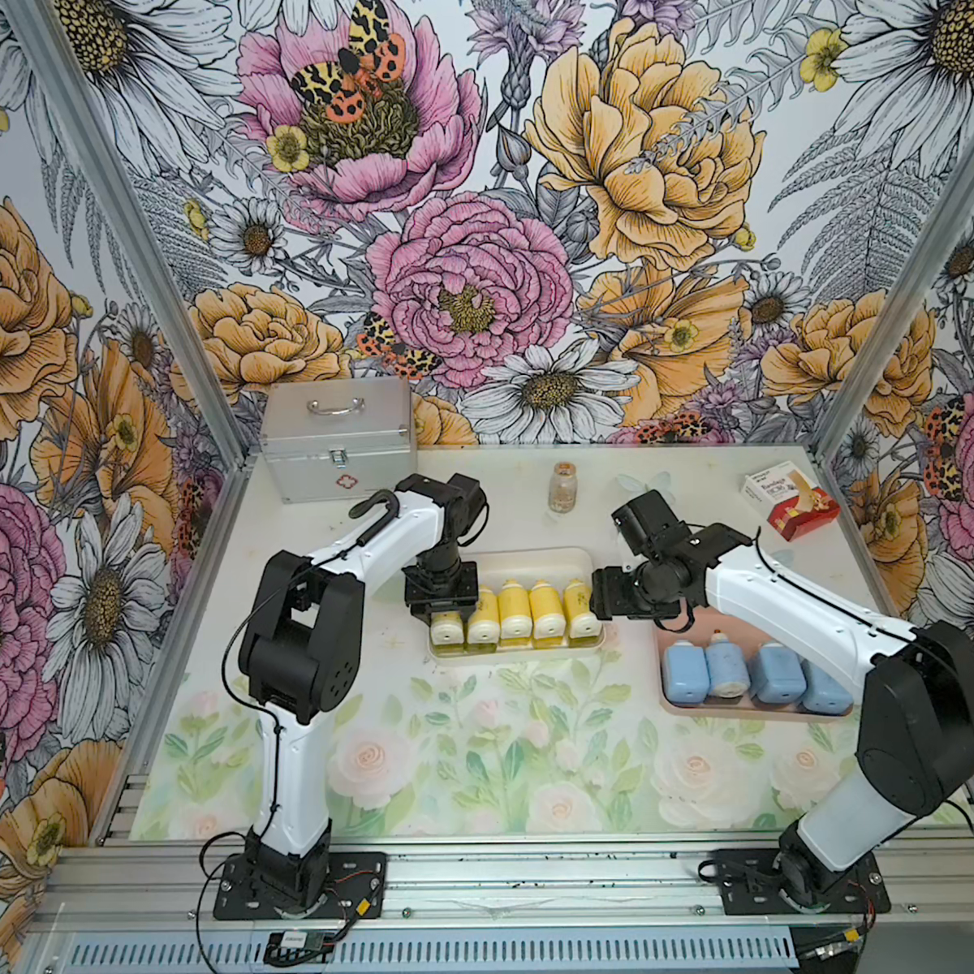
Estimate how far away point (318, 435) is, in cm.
106.4
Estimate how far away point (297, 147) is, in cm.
84.8
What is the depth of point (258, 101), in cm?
80.6
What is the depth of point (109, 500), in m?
0.88
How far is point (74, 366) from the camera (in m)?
0.81
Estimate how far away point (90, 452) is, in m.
0.84
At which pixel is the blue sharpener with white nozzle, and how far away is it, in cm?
(727, 671), 84.6 cm
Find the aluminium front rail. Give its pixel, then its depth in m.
(79, 888), 0.782 m
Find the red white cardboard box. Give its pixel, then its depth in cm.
(797, 508), 109.4 cm
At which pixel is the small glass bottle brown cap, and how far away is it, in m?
(562, 497), 1.118 m
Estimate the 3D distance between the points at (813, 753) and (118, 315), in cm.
117.8
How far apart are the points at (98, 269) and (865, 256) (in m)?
1.14
